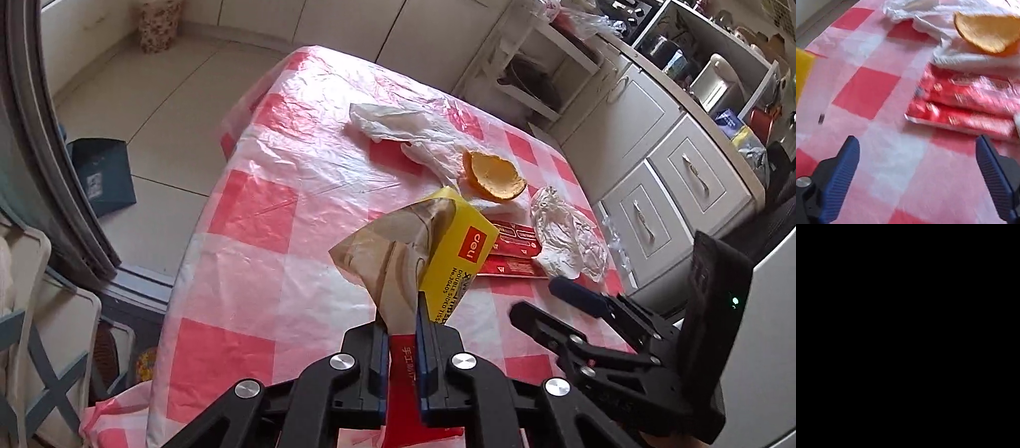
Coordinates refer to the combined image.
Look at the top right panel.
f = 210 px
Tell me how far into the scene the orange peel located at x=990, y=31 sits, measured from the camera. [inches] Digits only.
8.1
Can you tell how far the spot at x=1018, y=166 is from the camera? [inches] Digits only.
3.3
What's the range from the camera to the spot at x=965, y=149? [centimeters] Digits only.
15.8
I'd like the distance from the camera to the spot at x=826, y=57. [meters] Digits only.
0.258
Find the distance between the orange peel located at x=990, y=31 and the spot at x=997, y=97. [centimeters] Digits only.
8.0
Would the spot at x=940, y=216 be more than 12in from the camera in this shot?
Nope.
